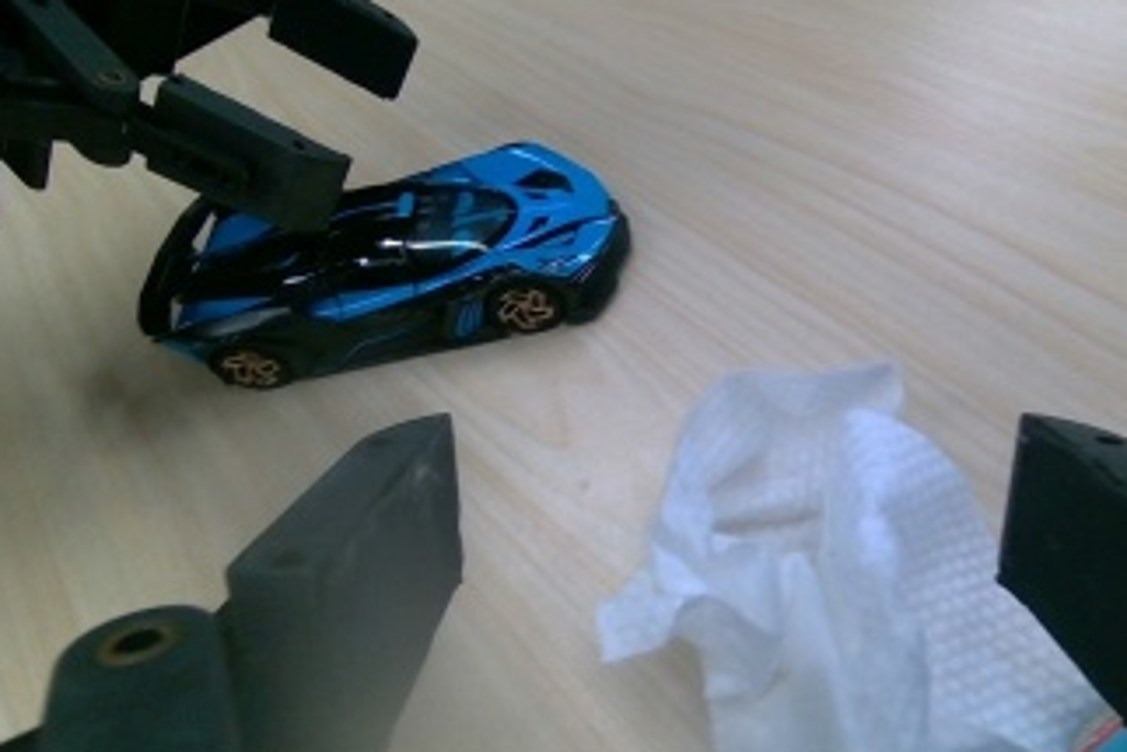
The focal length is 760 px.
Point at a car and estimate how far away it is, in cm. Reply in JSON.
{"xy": [460, 257], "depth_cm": 23.0}
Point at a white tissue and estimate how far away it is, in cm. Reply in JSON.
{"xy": [897, 697], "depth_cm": 11.8}
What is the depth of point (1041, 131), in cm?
24.8
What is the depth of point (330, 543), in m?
0.067
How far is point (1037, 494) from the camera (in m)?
0.092
